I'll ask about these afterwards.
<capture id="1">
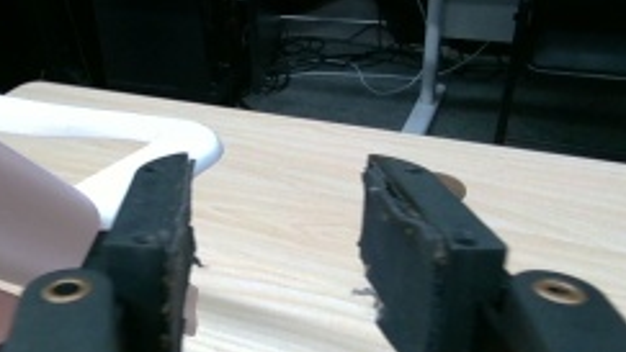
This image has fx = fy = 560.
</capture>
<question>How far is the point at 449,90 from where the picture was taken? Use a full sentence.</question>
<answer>The distance from the camera to the point at 449,90 is 6.5 feet.</answer>
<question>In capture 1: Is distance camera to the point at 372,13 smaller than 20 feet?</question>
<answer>Yes</answer>
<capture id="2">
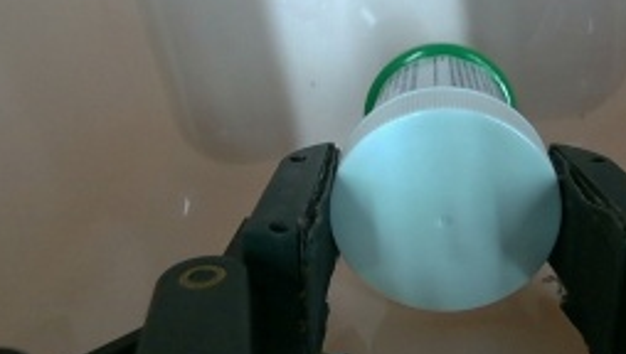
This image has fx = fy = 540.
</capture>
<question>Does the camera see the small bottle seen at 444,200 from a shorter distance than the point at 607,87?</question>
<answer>Yes</answer>
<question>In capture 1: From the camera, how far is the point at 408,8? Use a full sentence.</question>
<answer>The picture puts the point at 408,8 at a depth of 6.8 feet.</answer>
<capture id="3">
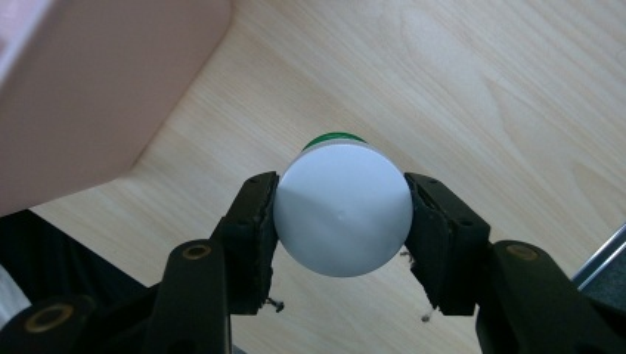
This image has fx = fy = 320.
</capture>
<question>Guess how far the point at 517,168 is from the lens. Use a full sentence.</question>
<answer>The point at 517,168 has a depth from the camera of 0.7 feet.</answer>
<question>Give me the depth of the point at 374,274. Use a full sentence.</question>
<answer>Judging by eye, the point at 374,274 is 0.8 feet from the camera.</answer>
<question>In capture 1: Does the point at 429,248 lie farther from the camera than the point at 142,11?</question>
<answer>No</answer>
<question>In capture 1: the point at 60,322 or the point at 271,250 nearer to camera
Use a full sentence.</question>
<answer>For the point at 60,322 versus the point at 271,250, closer to the camera is the point at 60,322.</answer>
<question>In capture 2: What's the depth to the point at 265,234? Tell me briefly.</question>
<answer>The point at 265,234 sits 0.2 feet from the camera.</answer>
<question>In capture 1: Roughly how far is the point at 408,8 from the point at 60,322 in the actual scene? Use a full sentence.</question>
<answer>Measured point to point, the point at 408,8 and the point at 60,322 are 7.0 feet apart.</answer>
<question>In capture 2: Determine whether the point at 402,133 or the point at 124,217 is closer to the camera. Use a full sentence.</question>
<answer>In the comparison between the point at 402,133 and the point at 124,217, the closer to the camera is the point at 402,133.</answer>
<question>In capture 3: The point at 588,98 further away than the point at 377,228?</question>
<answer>Yes</answer>
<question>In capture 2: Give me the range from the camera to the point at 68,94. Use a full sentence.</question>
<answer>In camera coordinates, the point at 68,94 has a depth of 0.6 feet.</answer>
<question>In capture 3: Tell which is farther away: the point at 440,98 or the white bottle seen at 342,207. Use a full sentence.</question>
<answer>Given the point at 440,98 and the white bottle seen at 342,207, the farther one from the lens is the point at 440,98.</answer>
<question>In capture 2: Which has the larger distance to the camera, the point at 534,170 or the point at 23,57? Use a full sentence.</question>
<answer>Of the point at 534,170 and the point at 23,57, the more remote from the camera is the point at 23,57.</answer>
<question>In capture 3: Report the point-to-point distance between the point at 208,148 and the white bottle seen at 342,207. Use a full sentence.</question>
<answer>The point at 208,148 and the white bottle seen at 342,207 sit about 0.5 feet from each other.</answer>
